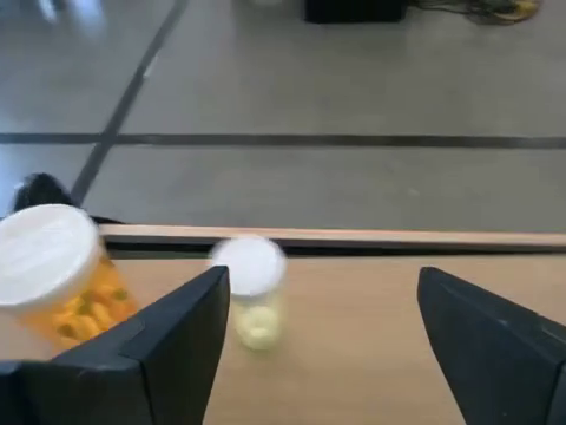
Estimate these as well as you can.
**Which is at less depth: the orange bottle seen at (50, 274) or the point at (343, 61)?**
Of the point at (343, 61) and the orange bottle seen at (50, 274), the one nearer the lens is the orange bottle seen at (50, 274).

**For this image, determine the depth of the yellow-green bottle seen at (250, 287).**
The range from the camera to the yellow-green bottle seen at (250, 287) is 137 millimetres.

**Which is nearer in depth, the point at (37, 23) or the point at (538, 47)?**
Weighing the point at (37, 23) against the point at (538, 47) for camera distance, the nearer is the point at (538, 47).

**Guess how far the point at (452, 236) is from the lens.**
Along the camera's viewing axis, the point at (452, 236) is 254 millimetres out.

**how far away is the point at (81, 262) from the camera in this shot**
The estimated depth of the point at (81, 262) from the camera is 136 millimetres.

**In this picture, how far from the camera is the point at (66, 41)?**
Along the camera's viewing axis, the point at (66, 41) is 2216 millimetres out.

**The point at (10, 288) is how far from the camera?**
Seen from the camera, the point at (10, 288) lies at a depth of 130 millimetres.

